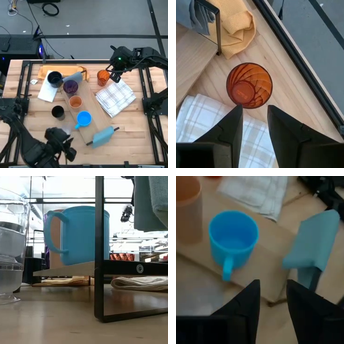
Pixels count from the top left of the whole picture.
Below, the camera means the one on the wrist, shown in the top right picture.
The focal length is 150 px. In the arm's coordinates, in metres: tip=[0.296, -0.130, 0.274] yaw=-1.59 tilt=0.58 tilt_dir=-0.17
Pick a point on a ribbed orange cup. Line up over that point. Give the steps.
Ribbed orange cup: pixel (249, 85)
Going straight down, the gripper lands at: (237, 115)
Gap right in the image ≈ 0.032 m
Gap up in the image ≈ 0.075 m
Image right, in the arm's axes = (cos(yaw), sin(yaw)) = (cos(-1.59), sin(-1.59)) = (-0.019, -1.000)
Image up, in the arm's axes = (-sin(yaw), cos(yaw)) = (1.000, -0.019)
Move = gap right * image right + gap up * image up = 0.032 * (-0.019, -1.000) + 0.075 * (1.000, -0.019) = (0.074, -0.033) m
Goal = tip + move = (0.296, -0.130) + (0.074, -0.033) = (0.370, -0.163) m
Distance to move = sqrt(0.074^2 + (-0.033)^2) = 0.081 m
Lined up before the move (within 0.02 m)? 0.081 >= 0.02, so no
